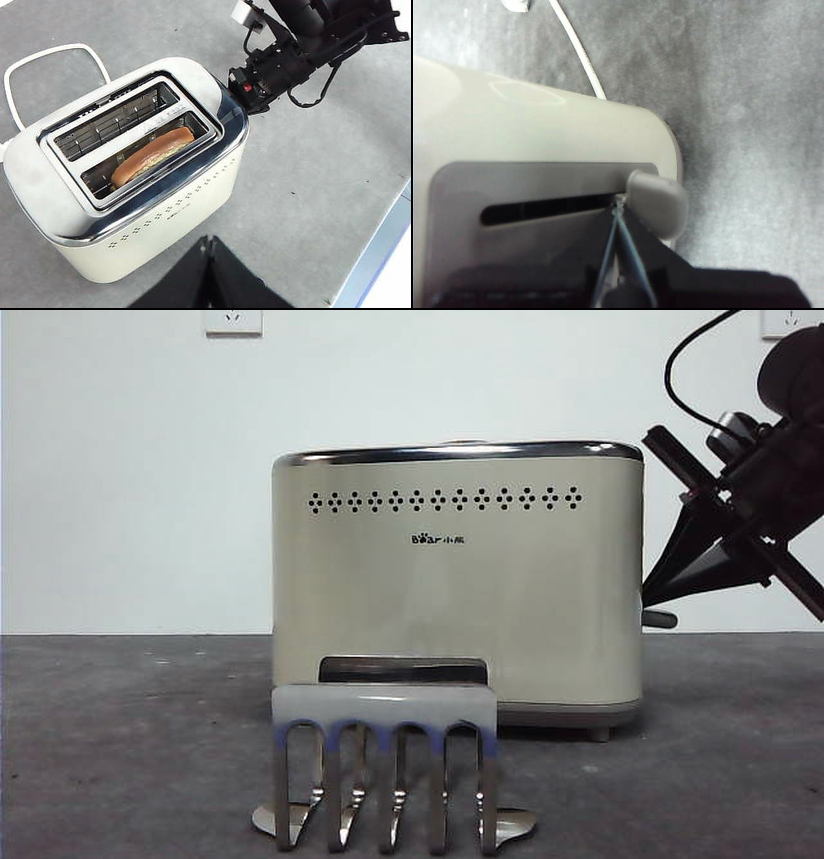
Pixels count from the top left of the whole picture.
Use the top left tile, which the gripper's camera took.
(1) Let me know whether the toaster at 161,201 exceeds 61 centimetres in width.
Solution: No
